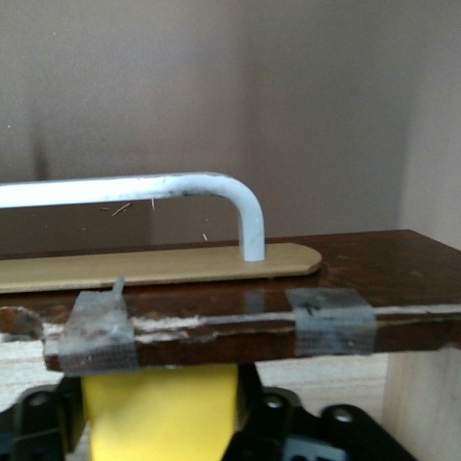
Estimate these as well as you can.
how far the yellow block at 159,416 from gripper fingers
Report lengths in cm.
4.0
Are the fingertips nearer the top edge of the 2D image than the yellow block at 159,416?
yes
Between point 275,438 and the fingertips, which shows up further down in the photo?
point 275,438
